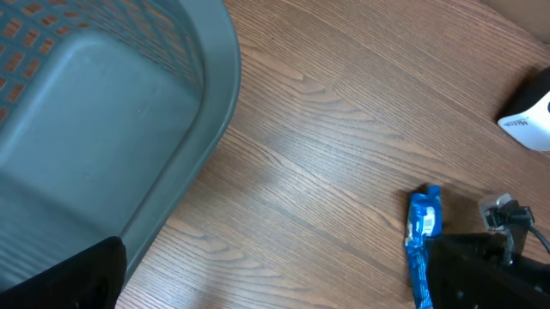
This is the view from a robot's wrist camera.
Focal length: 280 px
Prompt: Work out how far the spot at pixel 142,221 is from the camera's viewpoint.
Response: Roughly 5.8 inches from the viewpoint.

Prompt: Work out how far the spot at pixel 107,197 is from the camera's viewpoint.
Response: Roughly 15.8 inches from the viewpoint.

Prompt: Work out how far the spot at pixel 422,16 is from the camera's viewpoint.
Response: Roughly 17.4 inches from the viewpoint.

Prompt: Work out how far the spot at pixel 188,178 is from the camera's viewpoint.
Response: Roughly 5.8 inches from the viewpoint.

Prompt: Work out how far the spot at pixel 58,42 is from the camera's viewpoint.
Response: Roughly 14.7 inches from the viewpoint.

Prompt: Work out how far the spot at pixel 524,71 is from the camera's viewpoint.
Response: Roughly 18.0 inches from the viewpoint.

